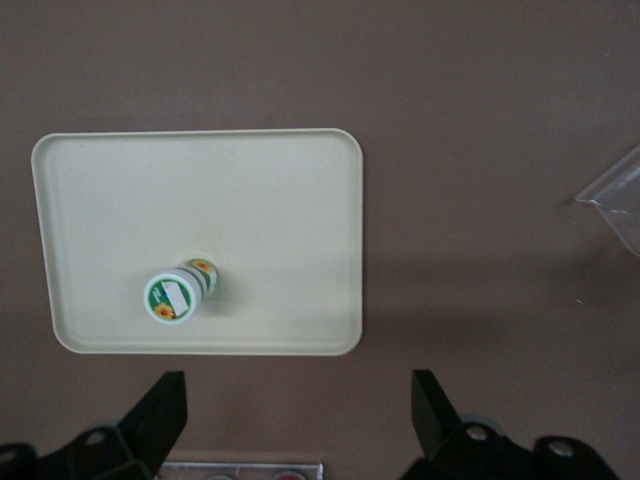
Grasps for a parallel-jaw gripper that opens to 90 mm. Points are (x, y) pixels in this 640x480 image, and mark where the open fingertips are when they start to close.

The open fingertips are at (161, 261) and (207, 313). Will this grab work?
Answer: Yes

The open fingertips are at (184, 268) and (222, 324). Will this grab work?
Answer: No

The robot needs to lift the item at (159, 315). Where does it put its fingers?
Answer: [[158, 264], [201, 318]]

